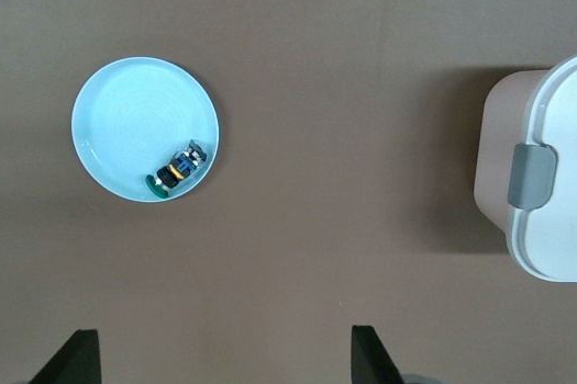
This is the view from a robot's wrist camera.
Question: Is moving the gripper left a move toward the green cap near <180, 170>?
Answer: Yes

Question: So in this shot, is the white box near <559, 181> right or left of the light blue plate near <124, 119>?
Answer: Right

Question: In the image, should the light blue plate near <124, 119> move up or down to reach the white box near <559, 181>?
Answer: Down

